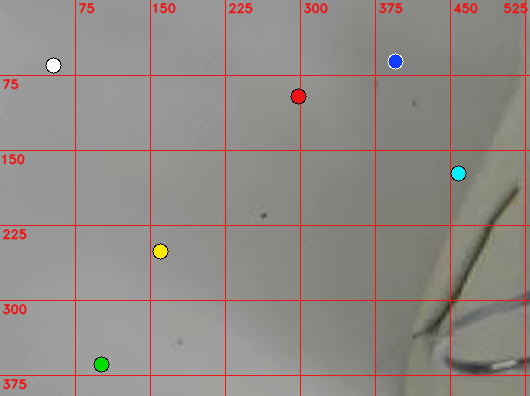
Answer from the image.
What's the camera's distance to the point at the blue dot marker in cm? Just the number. 35.7
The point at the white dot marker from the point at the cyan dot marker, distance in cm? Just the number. 14.2
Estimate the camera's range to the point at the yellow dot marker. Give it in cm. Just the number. 30.8
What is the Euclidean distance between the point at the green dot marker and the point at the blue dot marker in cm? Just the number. 15.2
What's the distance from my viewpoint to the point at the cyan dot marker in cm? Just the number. 32.8
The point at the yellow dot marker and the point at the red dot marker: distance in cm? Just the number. 7.8
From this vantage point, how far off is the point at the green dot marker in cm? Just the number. 28.4
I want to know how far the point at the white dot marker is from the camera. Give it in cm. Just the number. 35.1
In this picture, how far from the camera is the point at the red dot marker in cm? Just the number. 34.7
